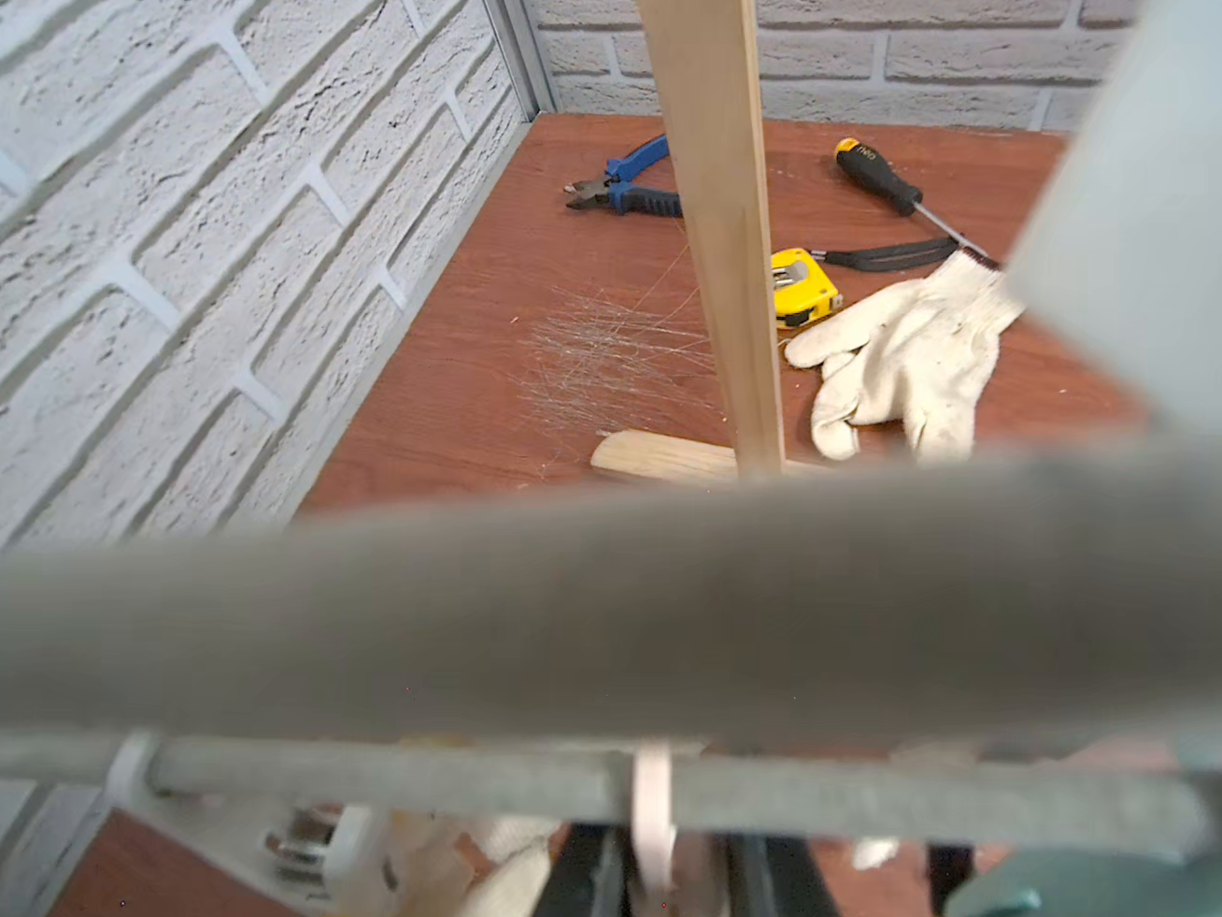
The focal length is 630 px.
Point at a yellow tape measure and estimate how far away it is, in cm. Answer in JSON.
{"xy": [803, 286], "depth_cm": 45.3}
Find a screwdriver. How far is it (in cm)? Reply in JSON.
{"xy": [880, 179], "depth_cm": 50.6}
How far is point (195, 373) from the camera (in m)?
0.395
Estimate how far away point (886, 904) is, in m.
0.282
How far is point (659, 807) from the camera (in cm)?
7.3
